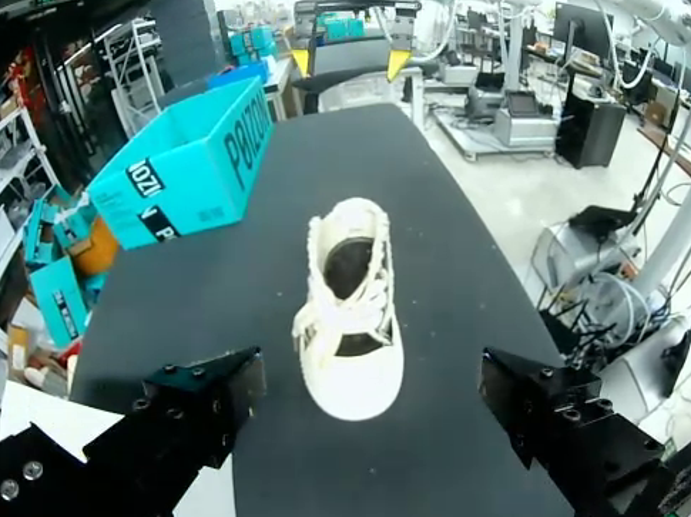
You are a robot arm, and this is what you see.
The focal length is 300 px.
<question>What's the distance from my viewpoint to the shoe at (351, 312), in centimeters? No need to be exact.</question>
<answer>Its depth is about 25 centimeters.</answer>
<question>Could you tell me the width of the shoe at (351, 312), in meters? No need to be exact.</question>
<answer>My estimate is 0.09 meters.</answer>
